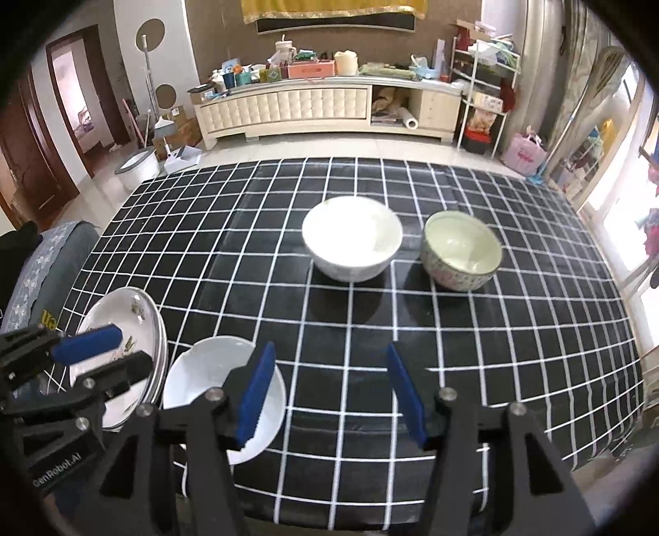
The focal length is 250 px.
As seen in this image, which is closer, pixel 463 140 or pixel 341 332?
pixel 341 332

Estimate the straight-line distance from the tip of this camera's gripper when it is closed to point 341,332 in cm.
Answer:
14.0

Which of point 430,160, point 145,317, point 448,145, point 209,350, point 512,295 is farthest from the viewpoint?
point 448,145

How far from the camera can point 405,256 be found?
1.059ft

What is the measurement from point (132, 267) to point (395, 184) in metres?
0.484

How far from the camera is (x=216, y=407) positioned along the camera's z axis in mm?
69

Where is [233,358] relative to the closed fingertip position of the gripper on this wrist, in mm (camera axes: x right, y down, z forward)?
(-92, 37, 88)

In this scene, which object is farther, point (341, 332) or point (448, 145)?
point (448, 145)

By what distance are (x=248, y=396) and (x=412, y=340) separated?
0.214 m

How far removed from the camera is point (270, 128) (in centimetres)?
139.8

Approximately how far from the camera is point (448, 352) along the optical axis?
0.246 m

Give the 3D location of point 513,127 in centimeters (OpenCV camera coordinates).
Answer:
(125.3, -104.1, 114.4)

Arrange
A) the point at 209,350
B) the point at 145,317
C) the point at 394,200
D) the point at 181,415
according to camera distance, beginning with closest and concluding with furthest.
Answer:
1. the point at 181,415
2. the point at 209,350
3. the point at 145,317
4. the point at 394,200

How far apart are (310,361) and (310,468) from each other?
111mm

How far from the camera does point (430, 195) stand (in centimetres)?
39.9

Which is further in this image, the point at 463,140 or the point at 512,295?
the point at 463,140

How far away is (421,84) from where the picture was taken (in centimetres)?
111.4

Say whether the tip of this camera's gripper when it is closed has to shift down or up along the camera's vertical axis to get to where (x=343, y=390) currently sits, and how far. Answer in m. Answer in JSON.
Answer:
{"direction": "down", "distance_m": 0.073}

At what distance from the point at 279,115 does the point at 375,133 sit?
2.128ft

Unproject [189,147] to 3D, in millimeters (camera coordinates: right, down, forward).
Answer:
(-1002, -932, 1399)

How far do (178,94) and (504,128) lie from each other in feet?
8.110

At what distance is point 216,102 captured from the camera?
46.94 inches

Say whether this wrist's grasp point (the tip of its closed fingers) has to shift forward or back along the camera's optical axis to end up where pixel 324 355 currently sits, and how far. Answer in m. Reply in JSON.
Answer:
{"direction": "forward", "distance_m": 0.124}

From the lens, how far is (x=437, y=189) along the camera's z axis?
41.1 centimetres

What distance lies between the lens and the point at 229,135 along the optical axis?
1.429m

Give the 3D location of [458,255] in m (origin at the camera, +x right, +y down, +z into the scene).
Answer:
(0.173, -0.033, 0.310)

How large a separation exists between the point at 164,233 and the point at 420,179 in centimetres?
47.9
